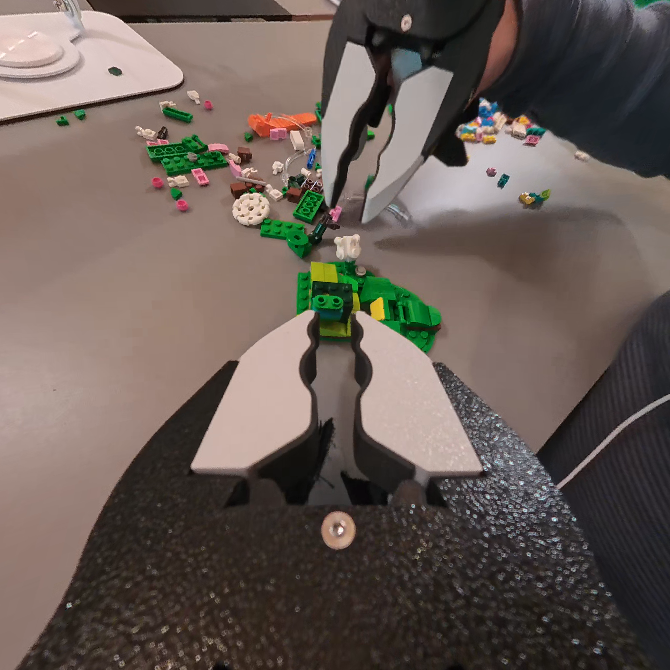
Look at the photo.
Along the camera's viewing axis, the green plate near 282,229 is 214 mm out.
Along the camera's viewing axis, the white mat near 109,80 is 261 mm out.
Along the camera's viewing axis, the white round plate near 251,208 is 217 mm out.
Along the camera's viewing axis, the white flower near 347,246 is 183 mm out.
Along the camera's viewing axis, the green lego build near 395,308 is 188 mm out.
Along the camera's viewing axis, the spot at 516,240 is 262 mm out.
